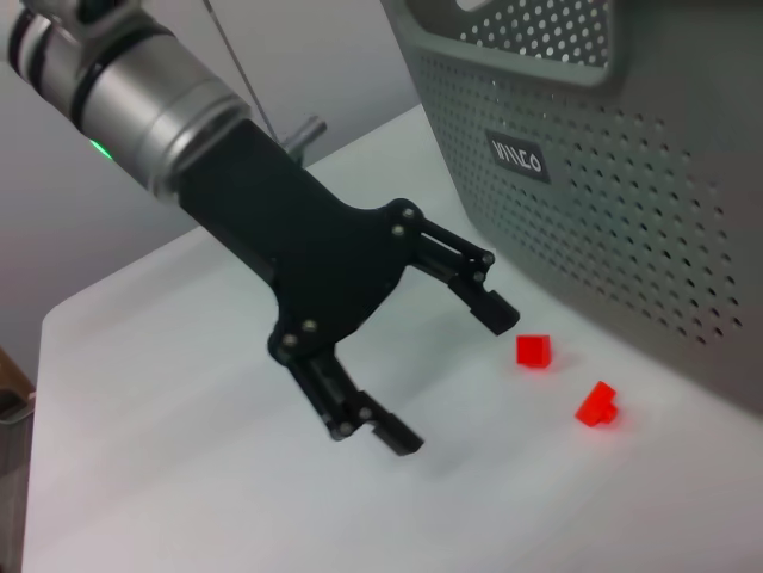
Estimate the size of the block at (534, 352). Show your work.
Real span ≈ 1.8 cm
Edge pixels: (516, 352), (550, 352)
Apparent span = 550 − 516 = 34 px
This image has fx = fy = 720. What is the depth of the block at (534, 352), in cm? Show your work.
Depth = focal length × real span ÷ apparent span = 720 × 1.8 ÷ 34 = 38.1 cm
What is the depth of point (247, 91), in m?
0.77
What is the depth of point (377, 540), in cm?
33.9
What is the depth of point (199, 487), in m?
0.42
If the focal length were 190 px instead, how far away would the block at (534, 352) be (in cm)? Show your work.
Depth = focal length × real span ÷ apparent span = 190 × 1.8 ÷ 34 = 10.1 cm
